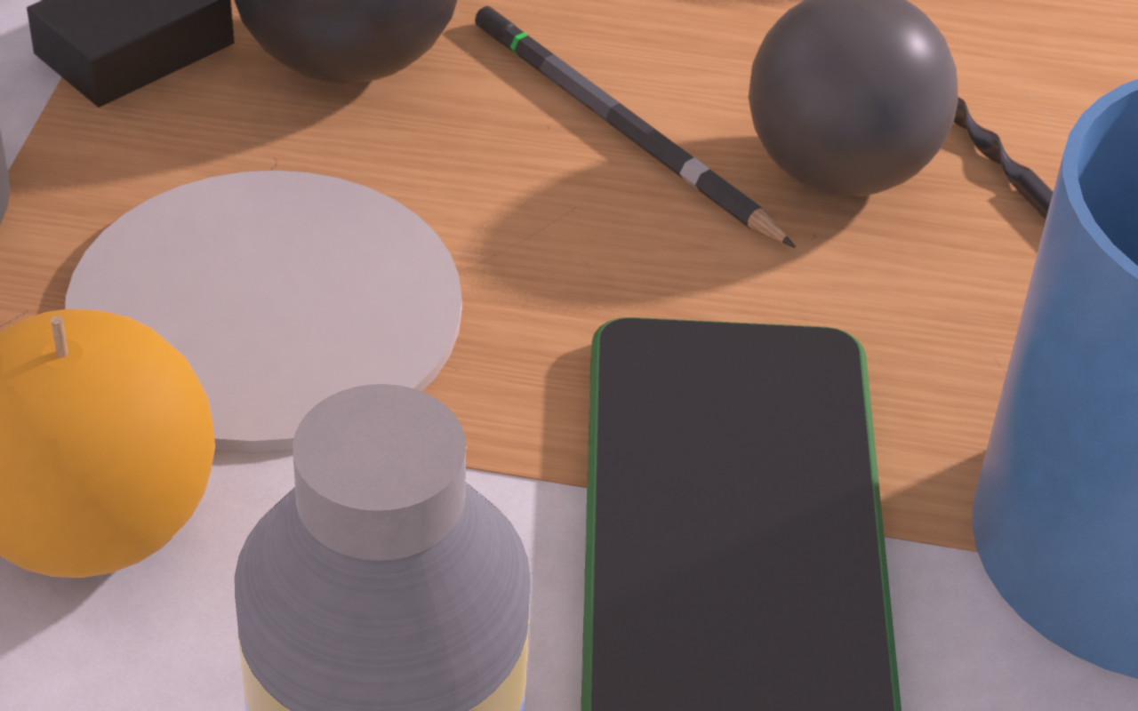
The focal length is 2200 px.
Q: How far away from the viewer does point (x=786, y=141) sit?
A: 0.586 m.
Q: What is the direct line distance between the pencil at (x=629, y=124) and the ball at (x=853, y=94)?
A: 0.075 m.
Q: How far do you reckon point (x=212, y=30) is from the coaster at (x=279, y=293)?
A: 0.110 m.
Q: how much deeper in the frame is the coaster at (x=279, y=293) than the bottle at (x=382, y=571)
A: 0.187 m.
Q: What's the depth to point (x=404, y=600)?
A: 0.383 m.
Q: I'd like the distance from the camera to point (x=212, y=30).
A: 0.640 m.
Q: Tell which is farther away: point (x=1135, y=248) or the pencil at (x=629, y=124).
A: The pencil at (x=629, y=124).
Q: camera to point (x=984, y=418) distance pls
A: 0.553 m.
